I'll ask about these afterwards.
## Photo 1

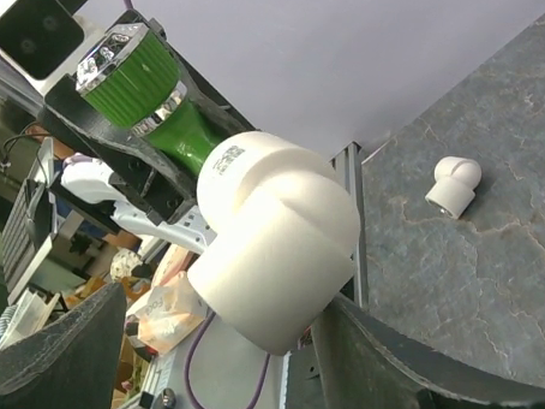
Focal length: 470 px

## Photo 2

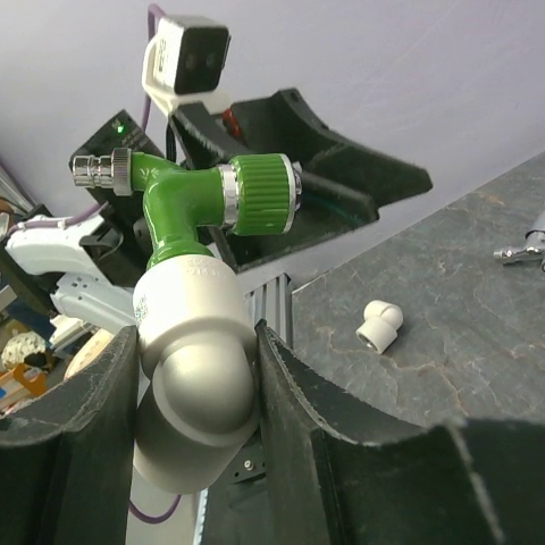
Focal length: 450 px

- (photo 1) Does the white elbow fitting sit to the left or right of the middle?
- Right
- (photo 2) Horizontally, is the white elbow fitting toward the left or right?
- Right
